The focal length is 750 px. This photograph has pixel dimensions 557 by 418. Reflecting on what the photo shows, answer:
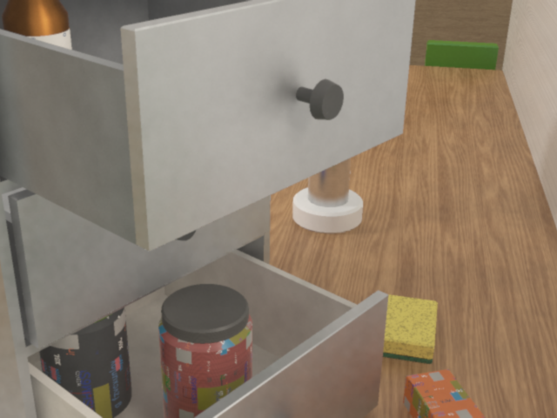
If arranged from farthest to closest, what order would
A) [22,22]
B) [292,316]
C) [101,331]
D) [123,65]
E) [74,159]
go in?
[292,316]
[101,331]
[22,22]
[74,159]
[123,65]

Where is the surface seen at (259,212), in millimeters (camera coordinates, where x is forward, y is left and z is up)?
(773, 19, -3)

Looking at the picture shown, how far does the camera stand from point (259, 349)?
0.85 metres

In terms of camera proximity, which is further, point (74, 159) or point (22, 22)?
point (22, 22)

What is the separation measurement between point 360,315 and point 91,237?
0.817 ft

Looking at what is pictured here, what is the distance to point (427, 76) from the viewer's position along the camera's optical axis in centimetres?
191.1

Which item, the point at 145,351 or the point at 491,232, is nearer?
the point at 145,351

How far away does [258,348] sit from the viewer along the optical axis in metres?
0.85

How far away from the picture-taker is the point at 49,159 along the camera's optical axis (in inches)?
19.67

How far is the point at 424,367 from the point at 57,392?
16.39 inches

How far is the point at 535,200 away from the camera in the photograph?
4.108 ft

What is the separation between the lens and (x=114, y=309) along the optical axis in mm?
655

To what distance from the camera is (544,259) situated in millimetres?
1076

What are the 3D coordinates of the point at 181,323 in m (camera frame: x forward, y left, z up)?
(0.662, 0.085, -0.101)

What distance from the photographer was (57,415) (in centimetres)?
62.6

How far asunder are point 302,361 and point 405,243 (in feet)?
1.69

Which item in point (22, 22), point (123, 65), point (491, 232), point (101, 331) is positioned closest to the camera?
point (123, 65)

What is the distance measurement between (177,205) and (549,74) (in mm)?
1052

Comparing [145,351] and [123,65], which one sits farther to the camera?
[145,351]

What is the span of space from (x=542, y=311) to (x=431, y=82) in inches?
39.71

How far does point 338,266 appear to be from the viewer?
1047 millimetres

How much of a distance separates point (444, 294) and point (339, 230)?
20.5 centimetres

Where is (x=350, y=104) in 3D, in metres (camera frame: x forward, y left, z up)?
(0.570, -0.054, 0.078)
